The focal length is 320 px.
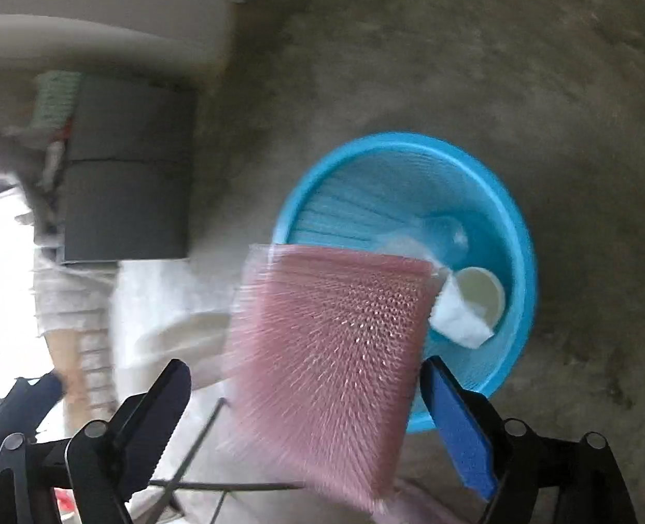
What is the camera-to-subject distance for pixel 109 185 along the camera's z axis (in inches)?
28.45

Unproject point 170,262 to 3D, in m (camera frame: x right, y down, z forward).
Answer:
(-0.519, -0.005, 1.008)

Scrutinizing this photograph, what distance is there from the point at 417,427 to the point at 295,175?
0.52m

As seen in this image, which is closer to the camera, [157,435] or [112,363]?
[157,435]

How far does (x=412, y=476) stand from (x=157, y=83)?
47.94 inches

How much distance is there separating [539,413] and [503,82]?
0.47 m

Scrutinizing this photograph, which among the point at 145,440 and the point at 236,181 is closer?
the point at 145,440

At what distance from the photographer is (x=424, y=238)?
1.267 feet

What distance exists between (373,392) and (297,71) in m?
0.71

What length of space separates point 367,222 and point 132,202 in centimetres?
73.2

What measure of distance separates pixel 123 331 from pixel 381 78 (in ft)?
5.52

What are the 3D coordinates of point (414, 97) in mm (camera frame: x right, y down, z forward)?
(150, -267, 454)

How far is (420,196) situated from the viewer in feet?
1.17

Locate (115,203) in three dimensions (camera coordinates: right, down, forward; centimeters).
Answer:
(-56.8, -17.2, 74.2)

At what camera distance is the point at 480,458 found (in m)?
0.07

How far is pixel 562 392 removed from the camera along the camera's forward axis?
0.31 meters

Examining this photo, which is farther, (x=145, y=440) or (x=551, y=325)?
(x=551, y=325)

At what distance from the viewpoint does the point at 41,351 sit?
428mm

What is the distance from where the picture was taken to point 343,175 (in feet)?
1.01

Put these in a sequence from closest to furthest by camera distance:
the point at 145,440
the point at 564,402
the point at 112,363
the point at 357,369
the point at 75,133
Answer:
the point at 145,440
the point at 357,369
the point at 564,402
the point at 75,133
the point at 112,363

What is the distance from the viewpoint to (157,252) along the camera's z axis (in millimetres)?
849

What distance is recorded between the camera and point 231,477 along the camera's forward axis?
770 mm

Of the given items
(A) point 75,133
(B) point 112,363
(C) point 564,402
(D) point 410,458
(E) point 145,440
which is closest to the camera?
(E) point 145,440
